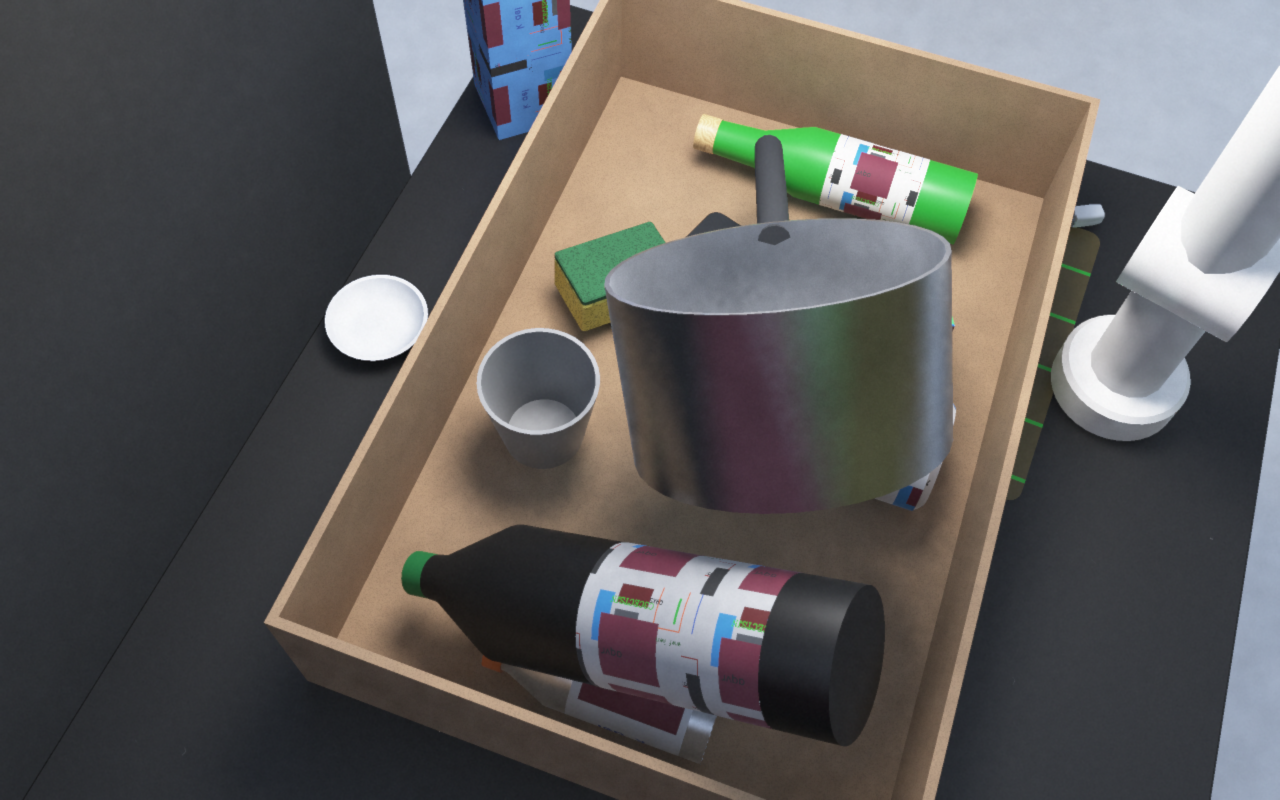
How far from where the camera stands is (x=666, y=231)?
1.017m

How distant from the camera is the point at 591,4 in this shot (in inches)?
83.74

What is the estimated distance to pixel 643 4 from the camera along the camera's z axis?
1.019 m

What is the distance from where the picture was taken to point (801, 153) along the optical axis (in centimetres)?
98.9

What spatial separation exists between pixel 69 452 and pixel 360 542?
0.359m

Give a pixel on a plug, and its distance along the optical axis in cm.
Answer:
(1087, 215), 102.1 cm

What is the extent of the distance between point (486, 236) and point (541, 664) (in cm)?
31.7

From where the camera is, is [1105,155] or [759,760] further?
[1105,155]

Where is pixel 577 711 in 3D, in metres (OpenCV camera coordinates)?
(-0.040, 0.201, 0.785)

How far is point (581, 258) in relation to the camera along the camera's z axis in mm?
942

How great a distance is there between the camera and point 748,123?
107.7 cm

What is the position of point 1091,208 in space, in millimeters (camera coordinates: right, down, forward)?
(380, -161, 1024)

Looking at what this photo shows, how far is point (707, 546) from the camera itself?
88.0cm

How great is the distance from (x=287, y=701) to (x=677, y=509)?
0.302 m

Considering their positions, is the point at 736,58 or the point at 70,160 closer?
the point at 70,160

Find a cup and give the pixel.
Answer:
(539, 394)

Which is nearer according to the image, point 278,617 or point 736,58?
point 278,617

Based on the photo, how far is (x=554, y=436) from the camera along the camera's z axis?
33.09 inches

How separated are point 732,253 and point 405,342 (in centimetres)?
29.3
